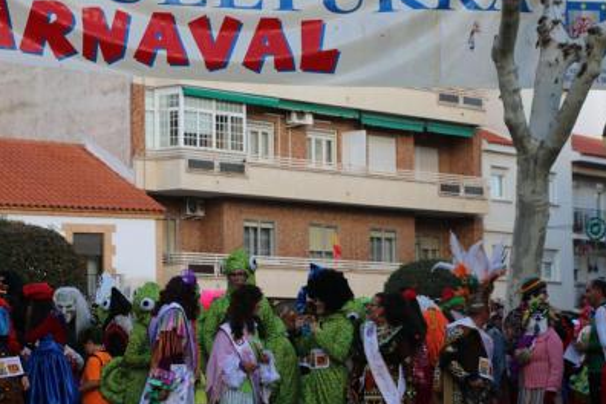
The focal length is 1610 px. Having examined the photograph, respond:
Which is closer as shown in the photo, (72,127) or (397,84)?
(397,84)

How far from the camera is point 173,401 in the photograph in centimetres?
1352

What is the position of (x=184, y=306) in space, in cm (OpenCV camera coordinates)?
(-102, 91, 1388)

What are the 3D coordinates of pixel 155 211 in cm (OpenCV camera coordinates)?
(-454, 31, 4943)

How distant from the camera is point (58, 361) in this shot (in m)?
13.9

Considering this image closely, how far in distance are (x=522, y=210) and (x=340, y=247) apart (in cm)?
4037

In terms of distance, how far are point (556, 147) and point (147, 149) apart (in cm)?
3690

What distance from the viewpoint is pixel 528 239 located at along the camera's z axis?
52.0ft

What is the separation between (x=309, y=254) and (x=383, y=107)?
597cm

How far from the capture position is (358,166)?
56.5 meters

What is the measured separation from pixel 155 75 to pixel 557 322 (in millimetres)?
5171

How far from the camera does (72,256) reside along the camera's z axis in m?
39.7

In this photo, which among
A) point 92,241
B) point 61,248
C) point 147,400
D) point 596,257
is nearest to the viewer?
point 147,400

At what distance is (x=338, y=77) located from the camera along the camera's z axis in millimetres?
15008

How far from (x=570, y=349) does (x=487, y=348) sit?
2154 millimetres

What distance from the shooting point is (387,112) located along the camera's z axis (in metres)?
57.0

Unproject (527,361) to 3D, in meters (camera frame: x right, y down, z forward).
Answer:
(2.09, 1.49, 14.95)

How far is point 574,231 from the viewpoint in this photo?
2581 inches

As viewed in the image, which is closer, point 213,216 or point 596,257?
point 213,216

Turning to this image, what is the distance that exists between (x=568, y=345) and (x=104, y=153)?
36.0 m

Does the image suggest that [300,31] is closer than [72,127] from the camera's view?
Yes

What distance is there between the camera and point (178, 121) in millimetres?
51609

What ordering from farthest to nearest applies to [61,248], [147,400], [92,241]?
[92,241] > [61,248] > [147,400]
